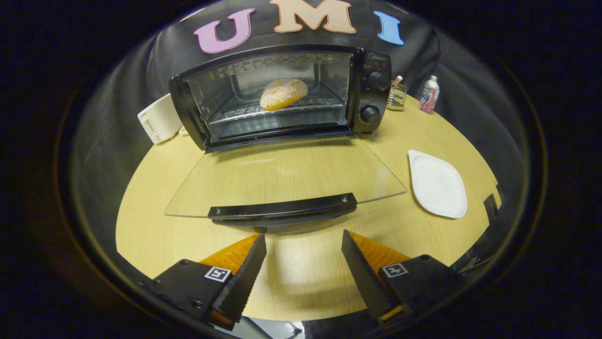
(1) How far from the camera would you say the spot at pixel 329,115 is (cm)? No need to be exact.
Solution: Its depth is about 27 centimeters.
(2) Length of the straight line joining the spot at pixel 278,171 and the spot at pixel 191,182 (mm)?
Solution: 166 millimeters
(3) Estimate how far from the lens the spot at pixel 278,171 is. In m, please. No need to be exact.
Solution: 0.24 meters.
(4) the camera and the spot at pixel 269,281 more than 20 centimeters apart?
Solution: no
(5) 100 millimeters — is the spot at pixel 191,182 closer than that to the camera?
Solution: no
